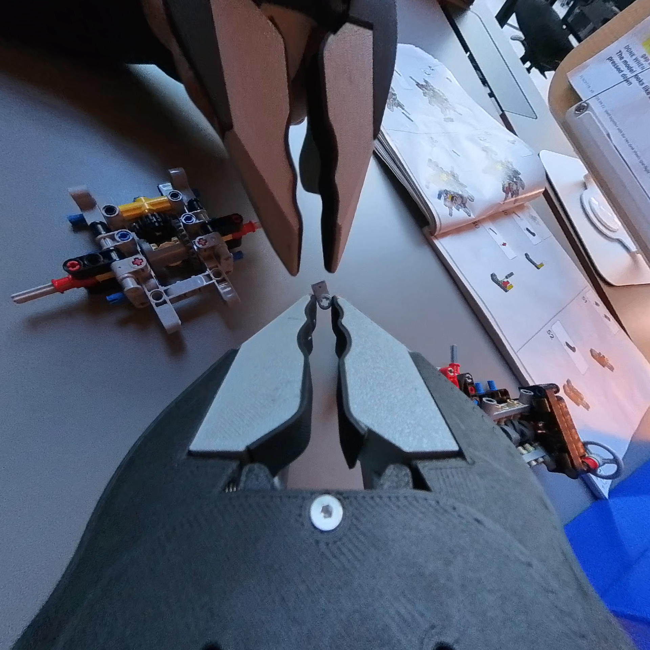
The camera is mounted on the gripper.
<question>How much farther into the scene does point [442, 361] lie than point [269, 374]?</question>
<answer>about 13.1 cm</answer>
<question>How much farther into the scene does point [562, 517] lie than point [338, 255]?</question>
<answer>about 6.8 cm</answer>
<question>How much farther into the scene does point [591, 360] lie than point [318, 101]?</question>
<answer>about 16.4 cm</answer>
<question>Estimate depth: point [432, 325].</question>
<answer>about 22.4 cm</answer>
<question>how far between point [562, 517] and point [318, 101]</question>
<answer>about 31.8 cm</answer>
